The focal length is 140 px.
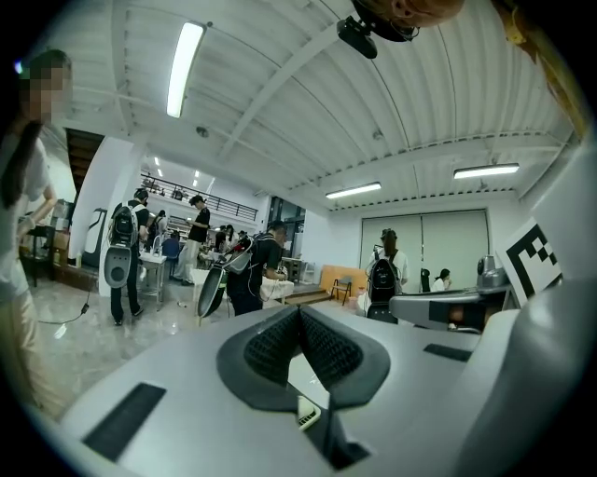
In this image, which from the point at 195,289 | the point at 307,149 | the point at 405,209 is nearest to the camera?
the point at 195,289

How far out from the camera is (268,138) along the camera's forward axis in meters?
2.060

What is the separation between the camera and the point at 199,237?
247.0 cm

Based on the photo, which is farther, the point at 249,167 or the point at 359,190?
the point at 249,167

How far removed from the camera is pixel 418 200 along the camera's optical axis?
10.333ft

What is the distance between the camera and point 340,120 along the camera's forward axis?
155.7 cm

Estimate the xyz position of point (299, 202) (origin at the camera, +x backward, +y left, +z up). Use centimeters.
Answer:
(-423.2, -5.5, 108.0)

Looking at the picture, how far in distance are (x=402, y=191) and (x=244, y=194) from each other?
5.780 meters

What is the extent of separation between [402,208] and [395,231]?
2.373 feet

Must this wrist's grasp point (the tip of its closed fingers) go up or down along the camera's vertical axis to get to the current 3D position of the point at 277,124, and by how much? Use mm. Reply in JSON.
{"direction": "up", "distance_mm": 1748}

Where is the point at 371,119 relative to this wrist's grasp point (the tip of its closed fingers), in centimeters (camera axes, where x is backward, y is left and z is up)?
(-131.2, -96.8, 162.7)

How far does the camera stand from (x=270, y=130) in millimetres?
1897

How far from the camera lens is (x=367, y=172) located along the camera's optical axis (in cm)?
238.1

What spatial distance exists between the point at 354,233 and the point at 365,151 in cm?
286.6

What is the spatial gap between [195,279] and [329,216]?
4674 mm

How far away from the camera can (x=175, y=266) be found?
2.633 m

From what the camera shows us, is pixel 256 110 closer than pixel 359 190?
Yes

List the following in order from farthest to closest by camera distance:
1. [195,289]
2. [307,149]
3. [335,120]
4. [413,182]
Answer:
[413,182] → [307,149] → [335,120] → [195,289]

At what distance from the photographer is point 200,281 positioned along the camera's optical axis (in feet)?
4.323

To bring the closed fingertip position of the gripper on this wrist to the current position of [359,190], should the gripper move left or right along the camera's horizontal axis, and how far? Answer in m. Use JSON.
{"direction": "right", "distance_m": 1.218}

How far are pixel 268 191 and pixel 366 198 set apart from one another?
9.116 feet

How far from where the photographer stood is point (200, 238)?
8.153 ft

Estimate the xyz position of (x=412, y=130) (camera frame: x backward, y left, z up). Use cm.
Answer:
(-136.9, -161.4, 151.2)

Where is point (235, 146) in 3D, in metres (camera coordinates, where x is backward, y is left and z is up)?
(-2.270, 1.180, 1.727)

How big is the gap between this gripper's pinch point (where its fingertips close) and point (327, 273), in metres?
4.833

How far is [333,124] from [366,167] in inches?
42.44
